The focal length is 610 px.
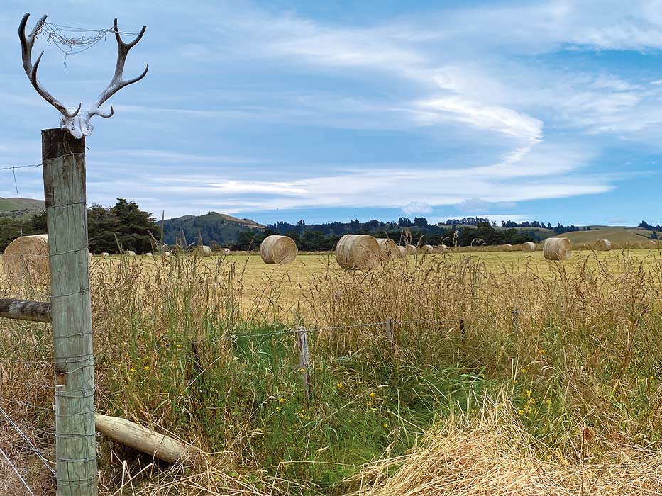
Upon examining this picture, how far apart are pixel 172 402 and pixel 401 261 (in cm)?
310

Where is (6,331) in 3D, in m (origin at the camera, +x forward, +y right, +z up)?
(4.73, -2.53, -0.65)

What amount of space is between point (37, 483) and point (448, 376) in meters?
3.05

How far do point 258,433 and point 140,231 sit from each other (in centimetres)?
521

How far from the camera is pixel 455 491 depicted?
3.33 metres

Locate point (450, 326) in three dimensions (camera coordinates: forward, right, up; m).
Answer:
(5.48, 1.08, -0.71)

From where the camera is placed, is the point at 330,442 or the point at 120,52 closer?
the point at 120,52

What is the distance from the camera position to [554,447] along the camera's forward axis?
399cm

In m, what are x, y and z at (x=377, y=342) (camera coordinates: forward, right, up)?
(5.21, 0.40, -0.82)

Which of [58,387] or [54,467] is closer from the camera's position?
[58,387]

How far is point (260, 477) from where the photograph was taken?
11.8 ft

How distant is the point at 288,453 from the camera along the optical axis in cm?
380

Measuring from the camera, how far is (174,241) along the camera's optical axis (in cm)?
446

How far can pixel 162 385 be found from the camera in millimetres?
3802

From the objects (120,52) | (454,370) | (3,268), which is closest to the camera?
(120,52)

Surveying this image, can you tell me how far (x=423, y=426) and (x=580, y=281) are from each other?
279cm

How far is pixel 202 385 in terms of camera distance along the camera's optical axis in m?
3.88

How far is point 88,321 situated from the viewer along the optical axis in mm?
2980

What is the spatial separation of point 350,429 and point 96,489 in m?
1.70

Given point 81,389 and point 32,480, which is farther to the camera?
point 32,480

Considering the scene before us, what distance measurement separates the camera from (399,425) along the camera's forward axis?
4.28 meters

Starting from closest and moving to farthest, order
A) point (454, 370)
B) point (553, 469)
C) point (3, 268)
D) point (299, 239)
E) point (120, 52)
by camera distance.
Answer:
point (120, 52) < point (553, 469) < point (454, 370) < point (3, 268) < point (299, 239)

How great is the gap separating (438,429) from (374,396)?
784mm
